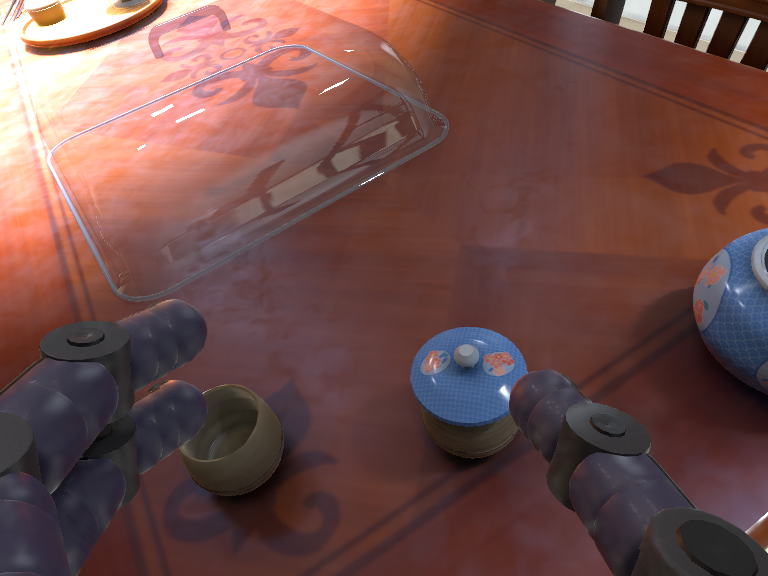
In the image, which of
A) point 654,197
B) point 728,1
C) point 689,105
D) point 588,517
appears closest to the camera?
point 588,517

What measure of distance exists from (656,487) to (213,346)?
42.4 cm

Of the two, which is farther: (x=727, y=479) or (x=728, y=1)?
(x=728, y=1)

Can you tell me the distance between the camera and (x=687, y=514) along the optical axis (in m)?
0.064

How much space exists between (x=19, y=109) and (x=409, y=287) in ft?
2.526

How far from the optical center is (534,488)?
13.09 inches

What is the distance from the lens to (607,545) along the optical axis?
0.068 meters

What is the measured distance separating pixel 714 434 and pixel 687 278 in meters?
0.134

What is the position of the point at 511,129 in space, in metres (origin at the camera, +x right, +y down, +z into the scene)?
(0.140, -0.174, 0.604)

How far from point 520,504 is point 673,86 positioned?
1.683ft

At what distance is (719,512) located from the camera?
1.007 ft

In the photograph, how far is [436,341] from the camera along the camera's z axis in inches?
13.39

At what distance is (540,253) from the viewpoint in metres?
0.467

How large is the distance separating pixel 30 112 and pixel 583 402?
100.0 centimetres

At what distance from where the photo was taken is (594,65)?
26.44 inches

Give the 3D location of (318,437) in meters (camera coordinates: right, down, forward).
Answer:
(-0.045, 0.103, 0.380)

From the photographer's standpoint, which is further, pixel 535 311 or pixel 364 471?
pixel 535 311

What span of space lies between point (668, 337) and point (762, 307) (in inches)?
3.16

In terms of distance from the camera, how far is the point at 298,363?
1.402 ft

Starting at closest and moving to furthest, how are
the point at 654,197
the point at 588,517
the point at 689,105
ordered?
the point at 588,517, the point at 654,197, the point at 689,105

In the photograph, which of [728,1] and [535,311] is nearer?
[535,311]

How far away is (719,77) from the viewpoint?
0.609m

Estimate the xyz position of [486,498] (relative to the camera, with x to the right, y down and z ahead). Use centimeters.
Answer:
(6.2, 12.7, 33.3)
